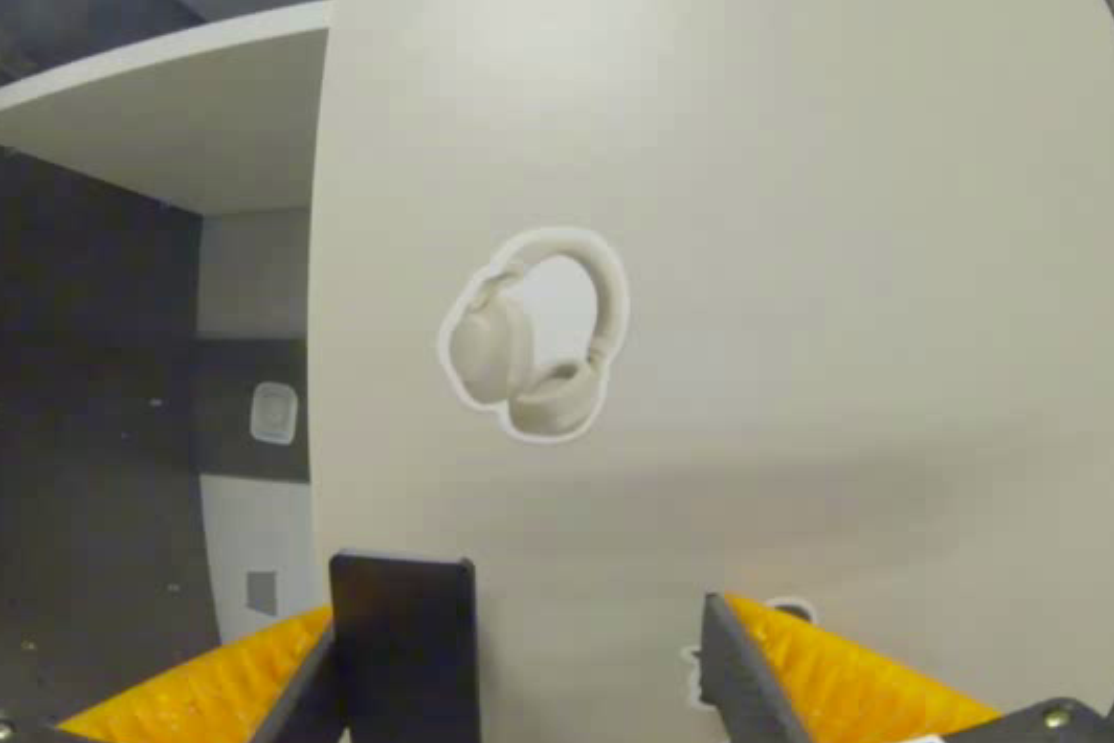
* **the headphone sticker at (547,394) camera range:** 0.146 metres
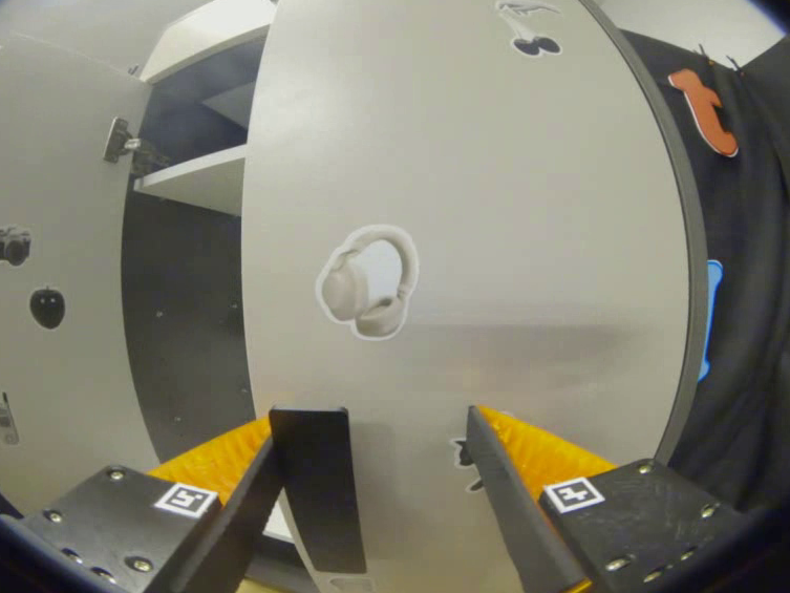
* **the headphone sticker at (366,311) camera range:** 0.152 metres
